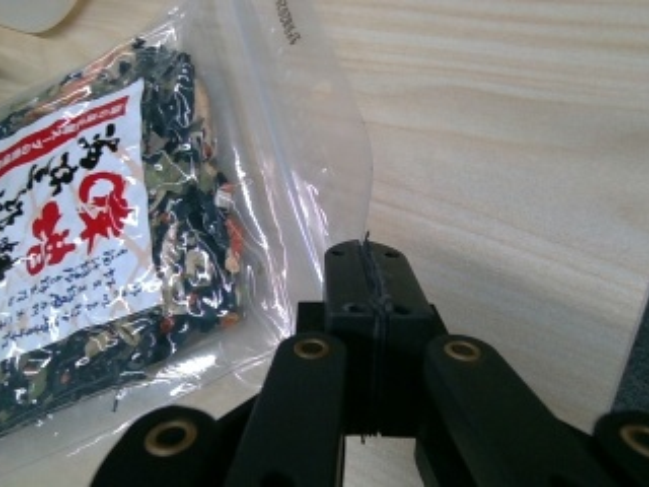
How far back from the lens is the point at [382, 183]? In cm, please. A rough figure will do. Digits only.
14
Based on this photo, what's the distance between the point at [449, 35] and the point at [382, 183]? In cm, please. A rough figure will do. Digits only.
6
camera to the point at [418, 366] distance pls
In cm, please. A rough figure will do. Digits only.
8
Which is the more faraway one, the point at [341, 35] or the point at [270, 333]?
point at [341, 35]
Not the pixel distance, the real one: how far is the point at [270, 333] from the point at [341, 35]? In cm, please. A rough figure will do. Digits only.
11
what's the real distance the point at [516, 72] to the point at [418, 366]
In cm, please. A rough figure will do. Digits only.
11
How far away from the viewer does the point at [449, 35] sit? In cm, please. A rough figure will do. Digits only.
15
